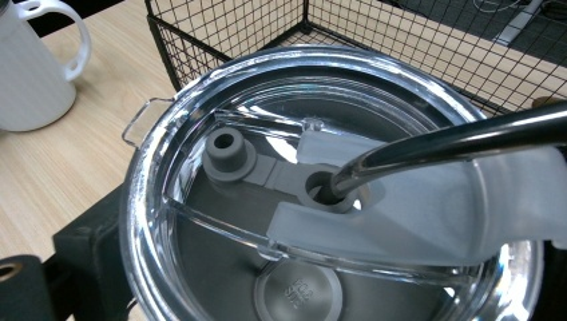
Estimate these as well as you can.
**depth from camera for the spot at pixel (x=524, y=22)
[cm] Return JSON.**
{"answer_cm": 146.8}

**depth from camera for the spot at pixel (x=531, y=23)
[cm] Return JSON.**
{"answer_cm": 148.8}

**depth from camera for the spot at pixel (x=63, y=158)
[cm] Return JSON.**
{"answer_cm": 26.9}

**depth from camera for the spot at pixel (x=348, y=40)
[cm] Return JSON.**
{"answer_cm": 35.7}

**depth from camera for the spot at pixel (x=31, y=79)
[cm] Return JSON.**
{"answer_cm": 26.0}

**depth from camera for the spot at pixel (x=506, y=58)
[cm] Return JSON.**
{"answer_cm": 32.8}

